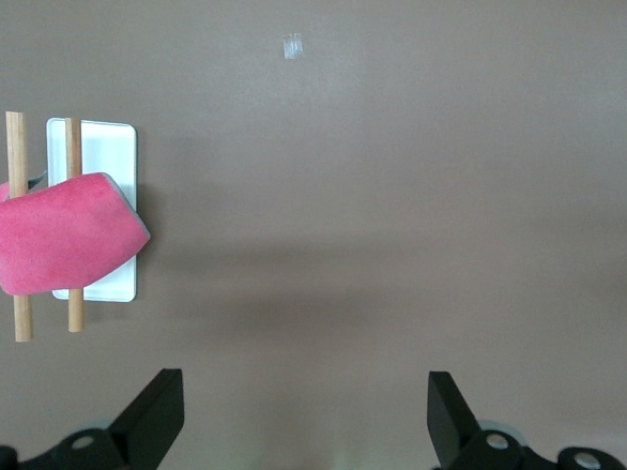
The Euclidean distance from the gripper fingertips to the magenta cloth near column 63, row 236 is 38.5 cm.
